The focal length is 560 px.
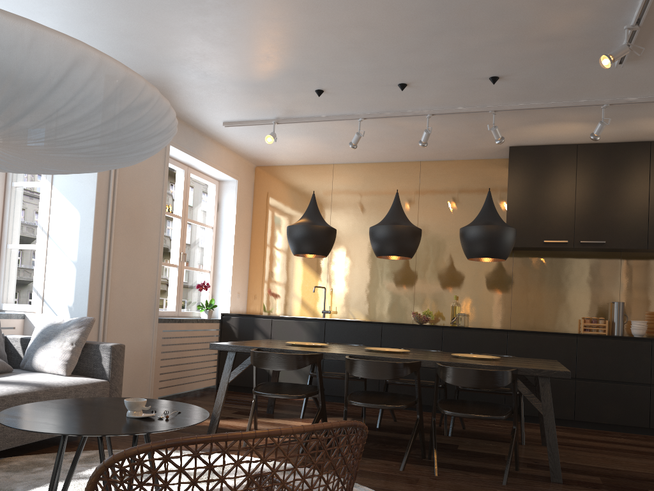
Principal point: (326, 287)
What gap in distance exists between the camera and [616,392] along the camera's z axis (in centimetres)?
522

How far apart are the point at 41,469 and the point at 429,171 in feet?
16.5

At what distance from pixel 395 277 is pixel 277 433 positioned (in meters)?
5.61

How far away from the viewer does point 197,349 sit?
6191 millimetres

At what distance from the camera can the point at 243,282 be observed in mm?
7082

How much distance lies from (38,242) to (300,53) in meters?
2.65

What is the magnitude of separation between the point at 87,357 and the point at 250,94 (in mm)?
2534

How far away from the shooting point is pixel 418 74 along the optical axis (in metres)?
4.27

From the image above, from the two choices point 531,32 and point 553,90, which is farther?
point 553,90

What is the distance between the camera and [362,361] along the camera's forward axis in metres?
3.58

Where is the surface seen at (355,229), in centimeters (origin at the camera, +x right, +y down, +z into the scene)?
(34, -70, 682)

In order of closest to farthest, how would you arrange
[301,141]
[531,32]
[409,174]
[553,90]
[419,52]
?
1. [531,32]
2. [419,52]
3. [553,90]
4. [301,141]
5. [409,174]

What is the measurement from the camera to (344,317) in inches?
268

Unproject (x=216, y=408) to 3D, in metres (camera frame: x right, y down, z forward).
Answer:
(-0.83, 0.90, 4.21)

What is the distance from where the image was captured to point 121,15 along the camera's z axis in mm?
3629

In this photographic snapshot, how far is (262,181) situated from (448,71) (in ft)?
11.5

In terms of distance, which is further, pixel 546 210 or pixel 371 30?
pixel 546 210

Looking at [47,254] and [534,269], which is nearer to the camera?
[47,254]

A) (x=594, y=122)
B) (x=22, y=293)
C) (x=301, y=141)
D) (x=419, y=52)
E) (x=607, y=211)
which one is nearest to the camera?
(x=419, y=52)

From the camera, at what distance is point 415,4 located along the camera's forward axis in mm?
3324

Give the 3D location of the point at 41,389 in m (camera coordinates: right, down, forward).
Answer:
(-1.71, 0.61, 3.38)

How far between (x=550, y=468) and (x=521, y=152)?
11.5ft

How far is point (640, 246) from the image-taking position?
17.8 feet
